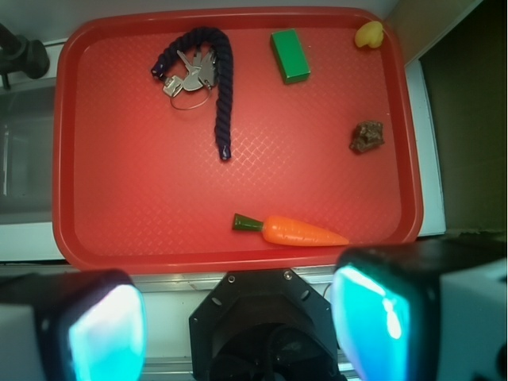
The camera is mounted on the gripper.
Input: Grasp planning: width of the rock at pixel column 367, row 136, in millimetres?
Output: 35 mm
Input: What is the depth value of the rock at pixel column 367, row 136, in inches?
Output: 11.6 in
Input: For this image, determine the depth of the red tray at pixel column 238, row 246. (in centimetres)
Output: 29.1 cm
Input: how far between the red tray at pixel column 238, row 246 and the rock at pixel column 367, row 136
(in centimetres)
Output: 19.2 cm
